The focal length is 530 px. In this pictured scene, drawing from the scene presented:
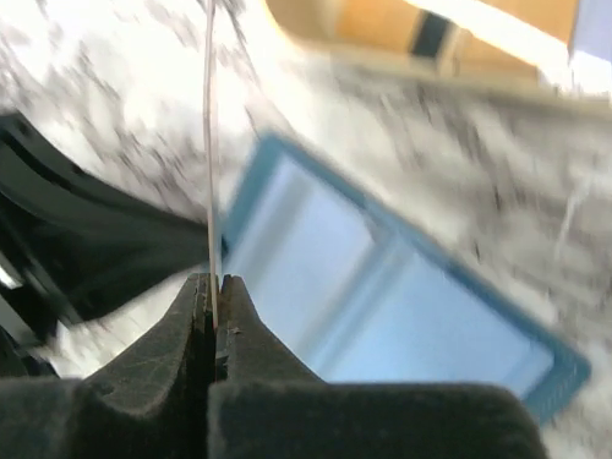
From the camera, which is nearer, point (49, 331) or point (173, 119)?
point (49, 331)

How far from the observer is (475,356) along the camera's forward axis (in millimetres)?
214

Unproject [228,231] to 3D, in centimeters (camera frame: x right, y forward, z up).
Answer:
(-4.0, 27.0, -0.1)

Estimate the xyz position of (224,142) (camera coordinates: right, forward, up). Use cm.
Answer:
(-4.3, 27.3, 4.5)

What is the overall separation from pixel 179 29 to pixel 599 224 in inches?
8.66

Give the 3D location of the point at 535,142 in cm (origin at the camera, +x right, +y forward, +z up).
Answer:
(7.9, 19.6, 3.1)

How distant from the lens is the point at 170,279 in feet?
0.875

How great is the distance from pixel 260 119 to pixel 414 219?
0.091 meters

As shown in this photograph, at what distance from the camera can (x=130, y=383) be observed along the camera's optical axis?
0.234 feet

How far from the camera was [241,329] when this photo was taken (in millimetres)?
98

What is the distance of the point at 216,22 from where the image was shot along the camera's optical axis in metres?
0.269

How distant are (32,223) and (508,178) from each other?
0.616 ft

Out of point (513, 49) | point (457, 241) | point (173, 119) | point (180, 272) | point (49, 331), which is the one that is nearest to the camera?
point (513, 49)

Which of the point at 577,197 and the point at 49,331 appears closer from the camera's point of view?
the point at 577,197

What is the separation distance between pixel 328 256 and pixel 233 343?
0.489ft

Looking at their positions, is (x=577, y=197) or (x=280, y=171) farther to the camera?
(x=280, y=171)

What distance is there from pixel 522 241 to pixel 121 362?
161mm

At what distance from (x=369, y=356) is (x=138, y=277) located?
0.381ft

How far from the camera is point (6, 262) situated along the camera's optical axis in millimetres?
201

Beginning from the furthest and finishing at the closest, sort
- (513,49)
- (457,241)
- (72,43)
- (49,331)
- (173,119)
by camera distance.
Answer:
(72,43) → (173,119) → (49,331) → (457,241) → (513,49)

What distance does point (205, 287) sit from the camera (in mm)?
126

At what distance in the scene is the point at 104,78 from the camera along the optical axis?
0.323 meters

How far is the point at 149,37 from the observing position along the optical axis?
0.975ft
